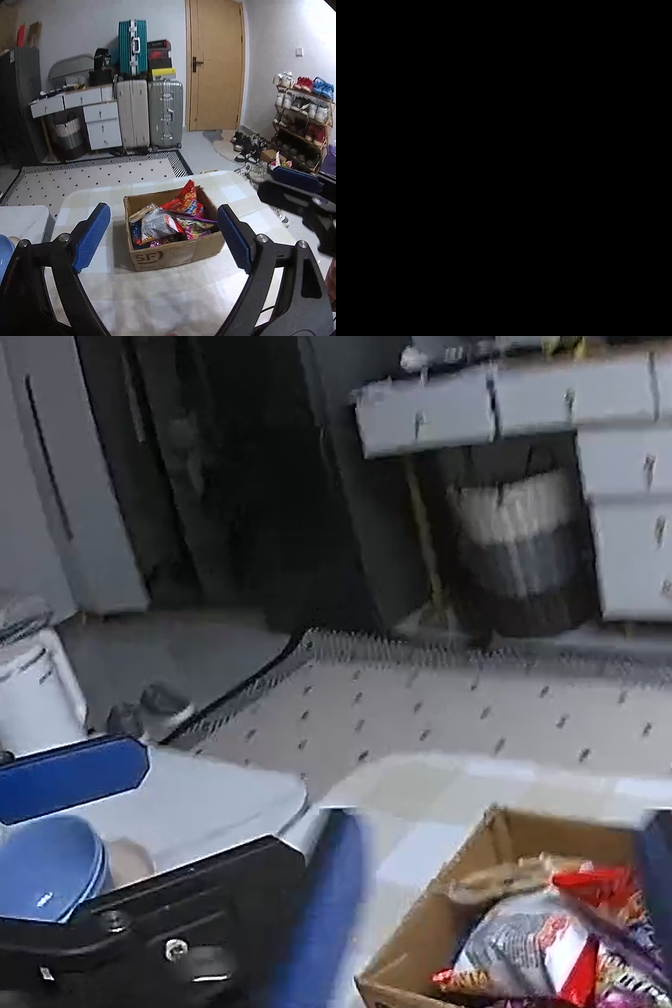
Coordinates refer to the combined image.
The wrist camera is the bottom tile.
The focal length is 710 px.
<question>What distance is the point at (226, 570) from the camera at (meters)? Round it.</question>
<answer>I'd estimate 2.92 m.</answer>
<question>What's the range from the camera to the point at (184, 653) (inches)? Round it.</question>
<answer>Around 111 in.</answer>
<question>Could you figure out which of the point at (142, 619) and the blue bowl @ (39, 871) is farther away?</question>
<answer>The point at (142, 619) is further away.</answer>
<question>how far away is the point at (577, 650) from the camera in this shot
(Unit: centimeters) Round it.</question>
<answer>It's 194 cm away.</answer>
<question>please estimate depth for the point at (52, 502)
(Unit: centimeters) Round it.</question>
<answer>Estimated at 350 cm.</answer>
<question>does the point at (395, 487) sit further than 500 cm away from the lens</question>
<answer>No</answer>
